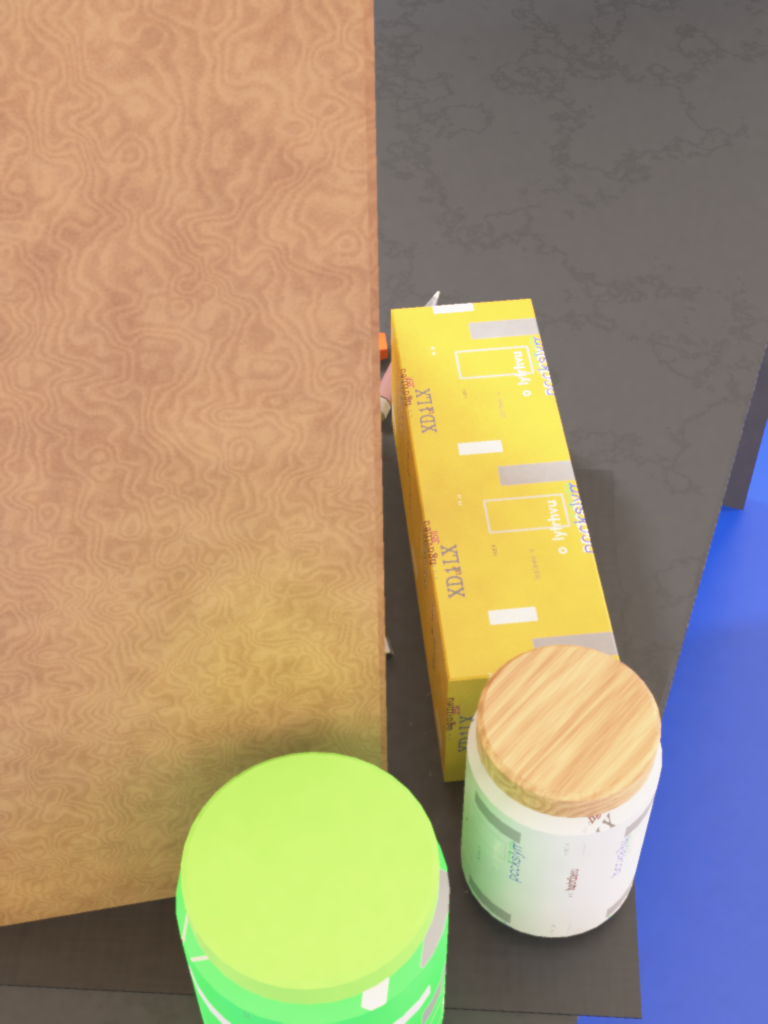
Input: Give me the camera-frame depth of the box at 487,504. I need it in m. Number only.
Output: 0.599
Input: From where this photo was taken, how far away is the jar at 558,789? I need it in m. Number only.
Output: 0.481
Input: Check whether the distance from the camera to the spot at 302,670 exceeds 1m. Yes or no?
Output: No
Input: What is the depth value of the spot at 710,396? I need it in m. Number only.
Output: 0.741
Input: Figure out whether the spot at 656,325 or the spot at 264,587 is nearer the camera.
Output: spot at 264,587
